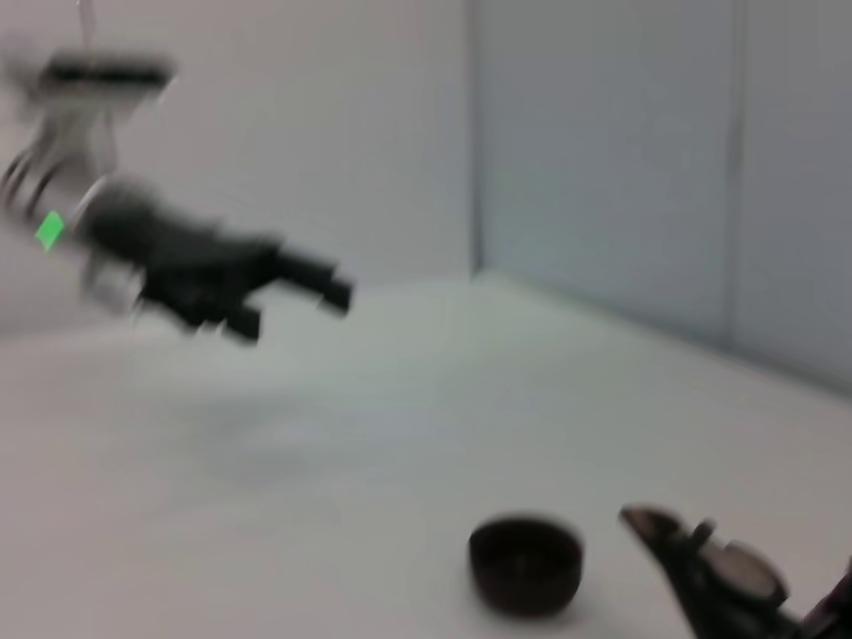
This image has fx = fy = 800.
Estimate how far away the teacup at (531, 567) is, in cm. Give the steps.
Physical span ≈ 4.8 cm
Edge pixels: (470, 567), (582, 567)
Apparent span = 582 - 470 = 112 px
Depth = focal length × physical span / apparent span = 800 × 4.8 / 112 = 34.3 cm
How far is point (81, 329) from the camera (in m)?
0.773
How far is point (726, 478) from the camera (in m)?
0.465
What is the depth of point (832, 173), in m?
0.575
